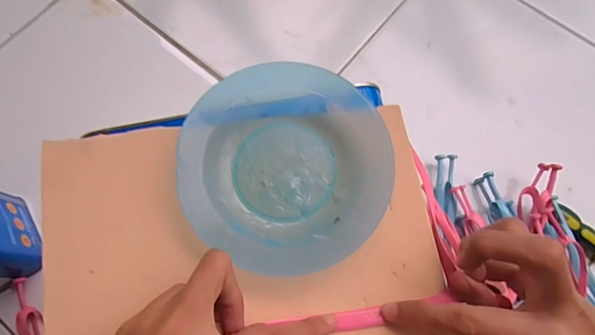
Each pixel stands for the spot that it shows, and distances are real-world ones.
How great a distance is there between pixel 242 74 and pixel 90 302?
0.166 m

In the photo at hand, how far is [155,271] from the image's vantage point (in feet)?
0.789

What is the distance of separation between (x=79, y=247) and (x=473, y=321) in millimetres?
225

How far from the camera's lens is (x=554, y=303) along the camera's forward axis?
0.633 feet

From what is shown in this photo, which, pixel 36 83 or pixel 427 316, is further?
pixel 36 83

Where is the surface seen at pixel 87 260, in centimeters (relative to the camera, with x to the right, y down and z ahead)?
(-12.8, 5.6, 23.5)

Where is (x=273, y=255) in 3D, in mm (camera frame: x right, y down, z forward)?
(-14, 51, 227)

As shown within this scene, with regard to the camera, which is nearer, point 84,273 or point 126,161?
point 84,273

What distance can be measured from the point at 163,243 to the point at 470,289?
18.6cm

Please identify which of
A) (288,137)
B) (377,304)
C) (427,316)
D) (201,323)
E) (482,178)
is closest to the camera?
(201,323)

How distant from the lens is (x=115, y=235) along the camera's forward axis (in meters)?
0.241

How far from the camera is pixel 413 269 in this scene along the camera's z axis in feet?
0.803

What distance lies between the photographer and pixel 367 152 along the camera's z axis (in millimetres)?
251

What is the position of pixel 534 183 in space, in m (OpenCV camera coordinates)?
(0.286, 0.020, 0.485)

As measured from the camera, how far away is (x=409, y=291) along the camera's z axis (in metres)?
0.240

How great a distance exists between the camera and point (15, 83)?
550 millimetres

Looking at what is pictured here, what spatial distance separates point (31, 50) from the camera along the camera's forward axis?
55.0cm

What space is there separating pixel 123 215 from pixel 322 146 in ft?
0.445

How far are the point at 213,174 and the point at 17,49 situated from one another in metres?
0.485

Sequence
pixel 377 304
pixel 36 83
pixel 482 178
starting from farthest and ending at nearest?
pixel 36 83 > pixel 482 178 > pixel 377 304

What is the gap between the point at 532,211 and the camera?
18.92 inches

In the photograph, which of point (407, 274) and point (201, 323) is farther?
point (407, 274)

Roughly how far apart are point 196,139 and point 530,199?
42.7 cm
